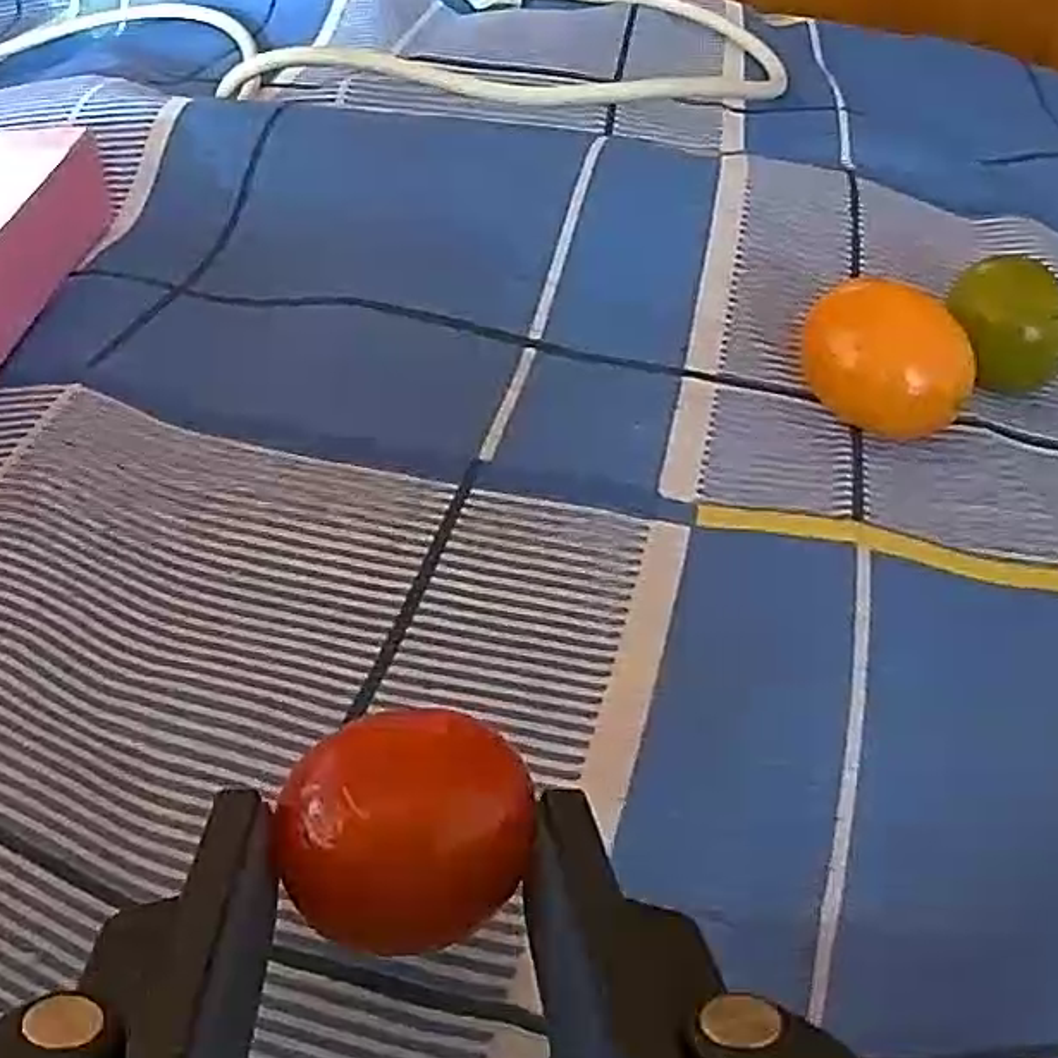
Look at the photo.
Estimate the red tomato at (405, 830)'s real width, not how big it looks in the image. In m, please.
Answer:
About 0.028 m
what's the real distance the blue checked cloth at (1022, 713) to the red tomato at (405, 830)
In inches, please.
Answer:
About 4.7 in
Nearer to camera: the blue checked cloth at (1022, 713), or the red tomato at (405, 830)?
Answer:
The red tomato
